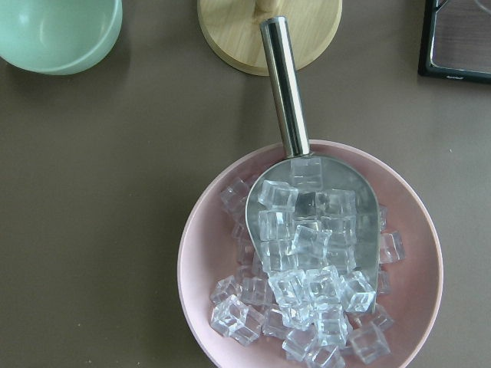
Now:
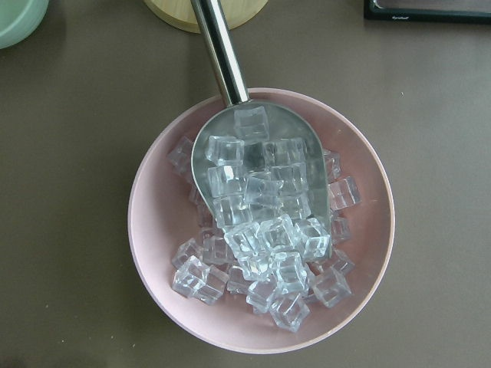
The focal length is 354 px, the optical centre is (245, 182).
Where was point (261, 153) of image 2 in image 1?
[313, 202]
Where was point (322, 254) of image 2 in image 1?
[365, 309]
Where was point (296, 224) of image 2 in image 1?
[341, 276]
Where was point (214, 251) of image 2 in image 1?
[254, 292]
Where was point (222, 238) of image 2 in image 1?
[262, 279]
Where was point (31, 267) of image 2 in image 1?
[69, 284]
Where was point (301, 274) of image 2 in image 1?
[342, 327]
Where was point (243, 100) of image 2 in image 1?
[305, 152]
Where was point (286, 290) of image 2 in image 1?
[325, 342]
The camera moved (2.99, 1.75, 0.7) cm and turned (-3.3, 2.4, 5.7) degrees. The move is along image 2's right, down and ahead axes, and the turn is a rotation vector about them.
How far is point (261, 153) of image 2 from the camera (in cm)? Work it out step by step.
In image 1: (313, 202)
Lens distortion: small
Corrected for the turn = (313, 202) rotated by (3.3, -2.4, -5.7) degrees = (298, 175)
Parallax in x = 298 - 261 = 37 px
Pixels from centre = 298 - 245 = 53 px
Depth = (focal length · move right - pixels from centre · move ahead) / parallax = (354 · 2.99 - 53 · 0.7) / 37 = (1058.46 - 37.1) / 37 = 1021.36 / 37 = 27.6 cm
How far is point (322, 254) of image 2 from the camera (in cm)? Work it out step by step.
In image 1: (365, 309)
Lens distortion: small
Corrected for the turn = (365, 309) rotated by (3.3, -2.4, -5.7) degrees = (357, 274)
Parallax in x = 357 - 322 = 35 px
Pixels from centre = 357 - 245 = 112 px
Depth = (focal length · move right - pixels from centre · move ahead) / parallax = (354 · 2.99 - 112 · 0.7) / 35 = (1058.46 - 78.4) / 35 = 980.06 / 35 = 28.0 cm
